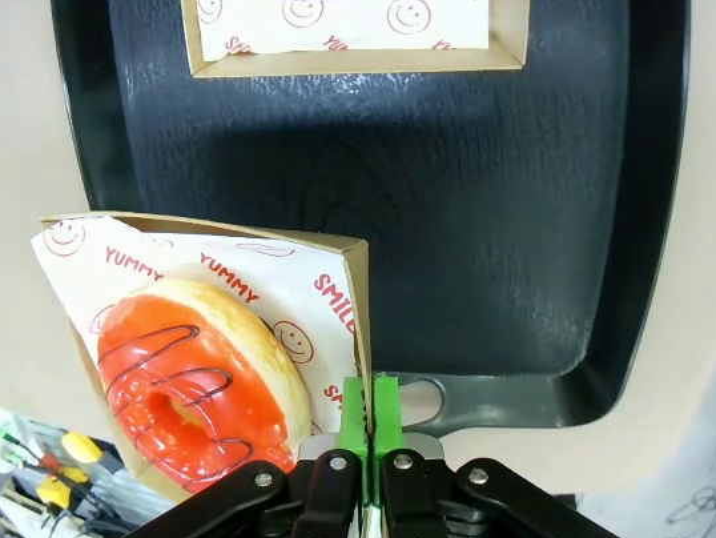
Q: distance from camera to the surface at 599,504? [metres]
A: ~1.540 m
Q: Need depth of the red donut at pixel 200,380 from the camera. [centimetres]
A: ~13.9 cm
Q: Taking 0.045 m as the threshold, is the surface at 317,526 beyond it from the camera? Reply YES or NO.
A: YES
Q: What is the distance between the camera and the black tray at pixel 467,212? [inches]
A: ~8.8 in
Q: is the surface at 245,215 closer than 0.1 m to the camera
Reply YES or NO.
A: NO
